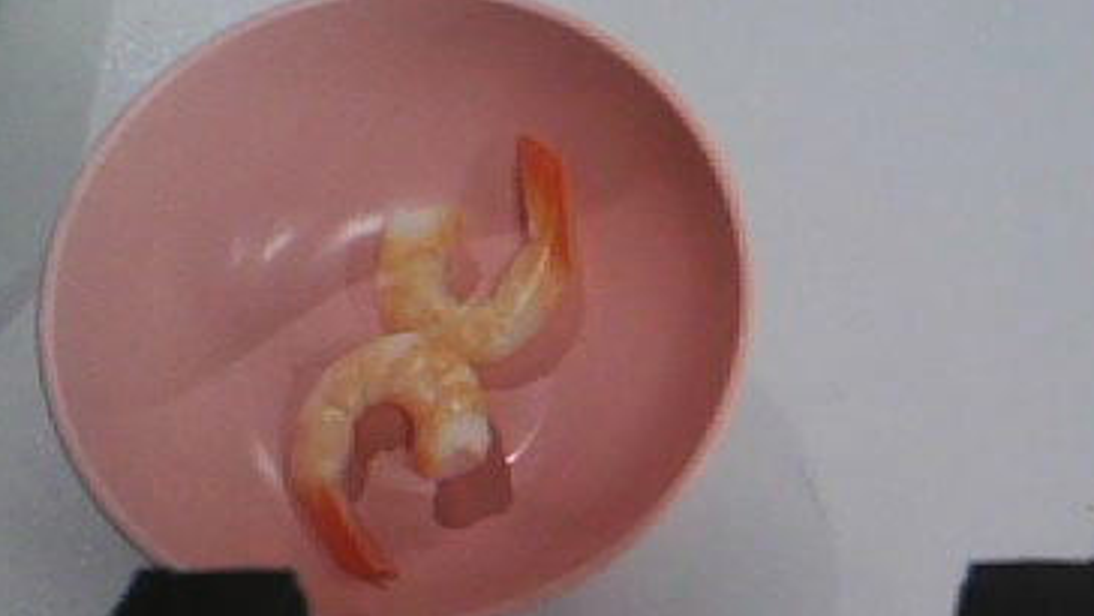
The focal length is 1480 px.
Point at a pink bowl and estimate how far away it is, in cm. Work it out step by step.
Position in the image: (211, 250)
Opposite edges: (82, 177), (716, 431)
Span in pixels = √((716 - 82)² + (431 - 177)²) = 683 px
True span ≈ 13.2 cm
Depth = focal length × true span / span in pixels = 1480 × 13.2 / 683 = 28.6 cm
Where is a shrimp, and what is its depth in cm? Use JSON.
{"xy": [407, 371], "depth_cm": 31.8}
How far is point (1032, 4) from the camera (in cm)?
38.1
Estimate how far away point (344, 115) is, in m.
0.33
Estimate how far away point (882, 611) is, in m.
0.32
